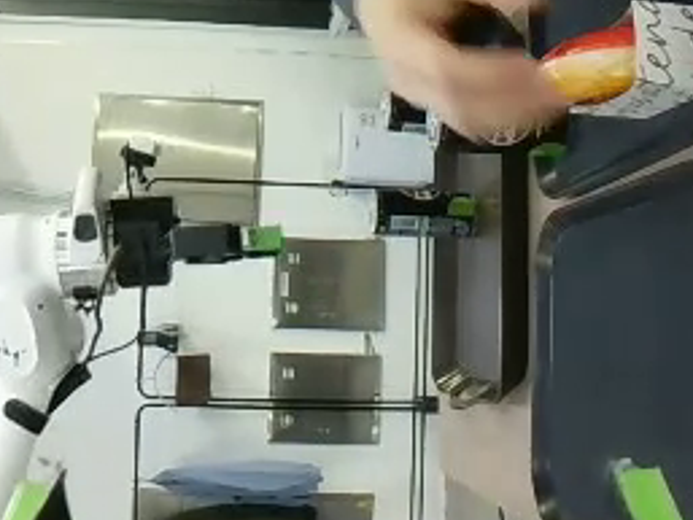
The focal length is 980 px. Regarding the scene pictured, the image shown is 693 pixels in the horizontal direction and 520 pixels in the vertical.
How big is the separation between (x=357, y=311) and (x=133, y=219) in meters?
3.250

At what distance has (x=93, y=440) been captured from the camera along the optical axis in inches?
158.14

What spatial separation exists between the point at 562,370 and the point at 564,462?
6.8 centimetres

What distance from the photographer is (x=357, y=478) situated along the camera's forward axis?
13.597 ft

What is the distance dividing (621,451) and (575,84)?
233 mm

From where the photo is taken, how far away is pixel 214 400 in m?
4.081

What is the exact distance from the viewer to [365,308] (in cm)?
411.3

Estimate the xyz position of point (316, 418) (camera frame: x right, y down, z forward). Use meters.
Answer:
(-0.122, 0.676, 4.134)

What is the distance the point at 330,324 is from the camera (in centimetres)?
410.6

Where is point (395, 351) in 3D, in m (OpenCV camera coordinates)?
(0.207, 0.387, 4.129)

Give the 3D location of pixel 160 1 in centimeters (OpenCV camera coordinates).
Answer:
(-79.2, -110.8, 406.2)

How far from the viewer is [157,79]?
4064 millimetres

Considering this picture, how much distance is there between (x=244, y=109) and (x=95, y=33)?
28.39 inches

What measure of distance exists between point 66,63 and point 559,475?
12.213 feet

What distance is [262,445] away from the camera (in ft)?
13.445

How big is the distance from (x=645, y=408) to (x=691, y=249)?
0.106 metres

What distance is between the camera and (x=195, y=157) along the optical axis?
4.087 metres

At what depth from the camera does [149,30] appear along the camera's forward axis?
159.57 inches
